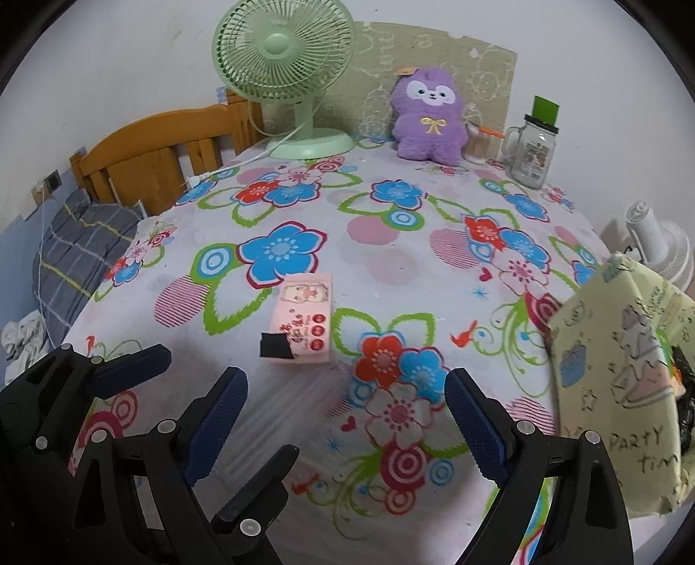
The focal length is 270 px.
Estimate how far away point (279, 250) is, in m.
0.245
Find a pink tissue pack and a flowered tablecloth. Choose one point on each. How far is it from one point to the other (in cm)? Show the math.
Pink tissue pack: at (304, 322), depth ≈ 17.3 cm
Flowered tablecloth: at (391, 252), depth ≈ 24.6 cm
Gap across the image ≈ 9.1 cm
Depth gap = 24.6 - 17.3 = 7.3 cm
Distance = √(gap across the image² + depth gap²) = √(9.1² + 7.3²) = 11.7 cm
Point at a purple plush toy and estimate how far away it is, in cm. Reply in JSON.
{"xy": [428, 117], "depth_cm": 37.2}
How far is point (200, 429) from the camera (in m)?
0.069
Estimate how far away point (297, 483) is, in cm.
12.1
